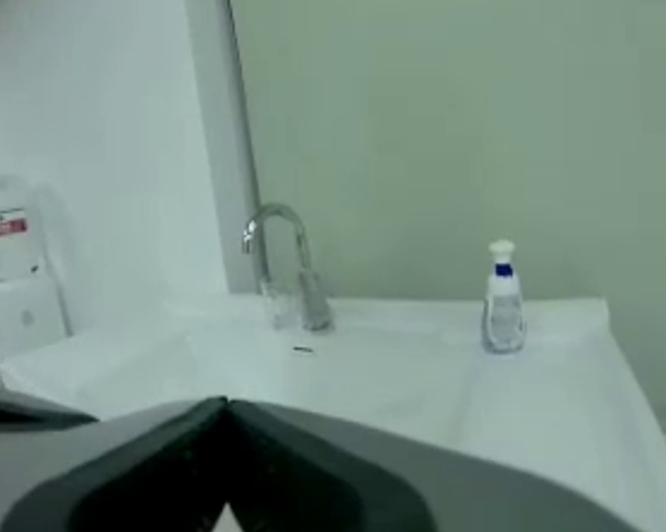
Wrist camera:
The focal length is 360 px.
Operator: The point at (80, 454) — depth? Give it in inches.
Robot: 2.5 inches
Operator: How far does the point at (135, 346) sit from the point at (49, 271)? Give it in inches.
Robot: 38.3 inches
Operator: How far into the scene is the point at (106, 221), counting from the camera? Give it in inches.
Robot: 39.6 inches
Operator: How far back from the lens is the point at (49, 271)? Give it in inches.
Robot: 48.8 inches
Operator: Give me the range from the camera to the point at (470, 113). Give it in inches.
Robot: 27.6 inches
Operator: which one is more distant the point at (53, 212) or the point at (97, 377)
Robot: the point at (53, 212)
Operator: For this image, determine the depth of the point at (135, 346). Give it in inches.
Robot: 26.9 inches
